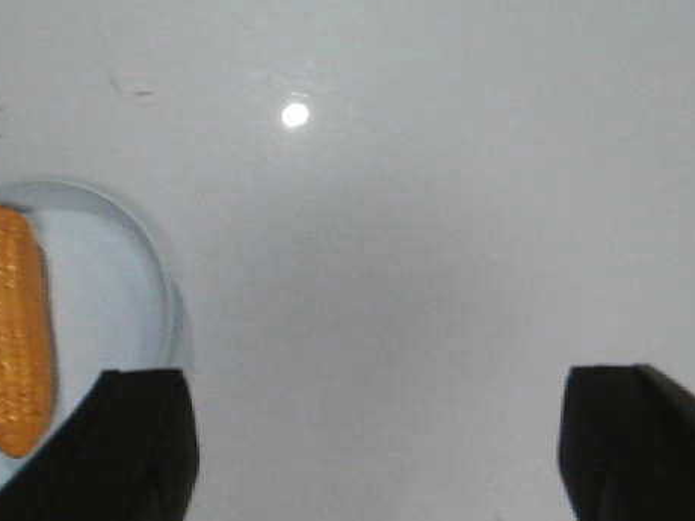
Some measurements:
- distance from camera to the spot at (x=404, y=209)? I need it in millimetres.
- 422 millimetres
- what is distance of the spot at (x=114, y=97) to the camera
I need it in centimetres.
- 45.9 centimetres
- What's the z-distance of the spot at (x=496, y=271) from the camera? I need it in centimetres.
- 40.7 centimetres
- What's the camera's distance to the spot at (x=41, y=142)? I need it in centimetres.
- 45.4 centimetres
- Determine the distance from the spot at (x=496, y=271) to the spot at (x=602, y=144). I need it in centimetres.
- 9.8 centimetres
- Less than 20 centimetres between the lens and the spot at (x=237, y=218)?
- Nope
